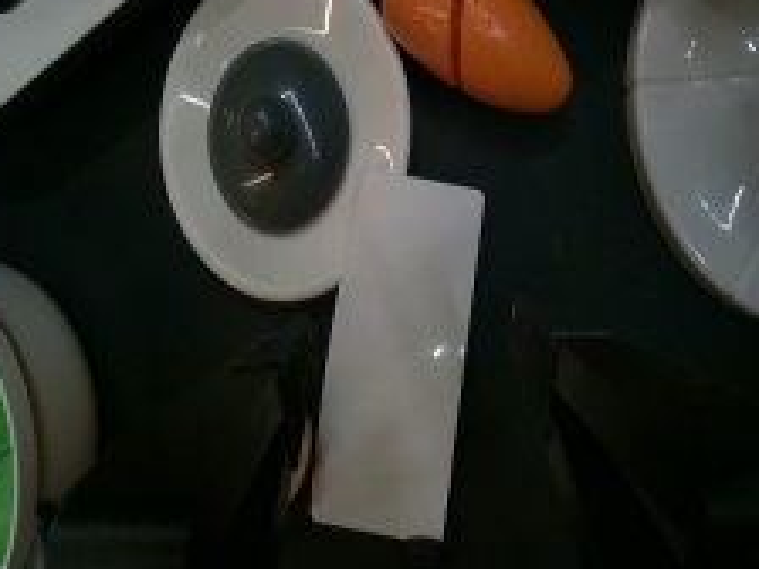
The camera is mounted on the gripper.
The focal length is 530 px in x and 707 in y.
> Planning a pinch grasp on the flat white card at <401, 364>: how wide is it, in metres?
0.052 metres.
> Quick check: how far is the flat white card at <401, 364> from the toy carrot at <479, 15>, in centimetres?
10.1 centimetres.
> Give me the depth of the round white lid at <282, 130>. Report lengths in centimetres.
20.3 centimetres.
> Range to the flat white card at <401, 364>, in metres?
0.210 metres.
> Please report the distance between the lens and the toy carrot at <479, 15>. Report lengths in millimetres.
186 millimetres.
